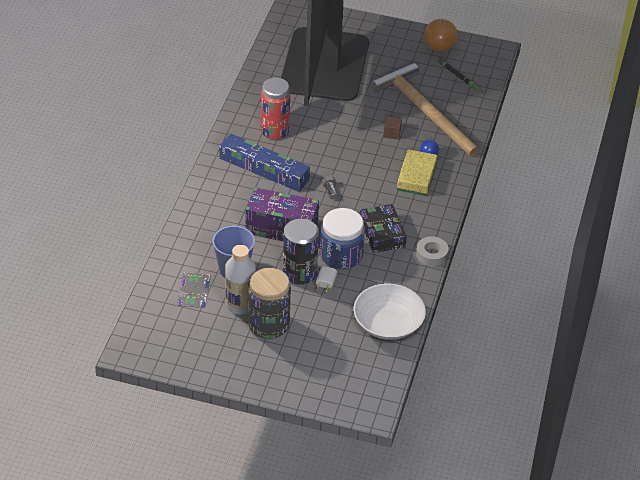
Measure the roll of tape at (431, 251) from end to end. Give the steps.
Real size: about 5.9 cm
Edges: (417, 251), (447, 251)
Size in pixels = 447 - 417 = 30 px
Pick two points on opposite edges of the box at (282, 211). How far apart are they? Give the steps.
Real size: about 8.8 cm
Edges: (277, 239), (286, 194)
Size in pixels = sqrt((286 - 277)^2 + (239 - 194)^2) = 46 px
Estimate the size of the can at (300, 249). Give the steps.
Real size: about 13.1 cm
Edges: (299, 284), (301, 219)
Size in pixels = sqrt((301 - 299)^2 + (284 - 219)^2) = 65 px
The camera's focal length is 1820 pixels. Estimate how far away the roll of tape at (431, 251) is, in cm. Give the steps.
Depth = focal length * real size / size in pixels = 1820 * 5.9 / 30 = 357.9 cm
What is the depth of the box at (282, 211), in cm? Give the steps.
Depth = focal length * real size / size in pixels = 1820 * 8.8 / 46 = 348.2 cm
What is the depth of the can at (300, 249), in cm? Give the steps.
Depth = focal length * real size / size in pixels = 1820 * 13.1 / 65 = 366.8 cm
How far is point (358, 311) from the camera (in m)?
3.438
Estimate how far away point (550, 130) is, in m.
4.907
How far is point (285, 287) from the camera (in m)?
3.340
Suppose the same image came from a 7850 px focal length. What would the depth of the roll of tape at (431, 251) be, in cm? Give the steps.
Depth = focal length * real size / size in pixels = 7850 * 5.9 / 30 = 1543.8 cm
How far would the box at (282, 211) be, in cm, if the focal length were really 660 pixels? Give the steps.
Depth = focal length * real size / size in pixels = 660 * 8.8 / 46 = 126.3 cm
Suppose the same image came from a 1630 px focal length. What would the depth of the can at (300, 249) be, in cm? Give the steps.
Depth = focal length * real size / size in pixels = 1630 * 13.1 / 65 = 328.5 cm
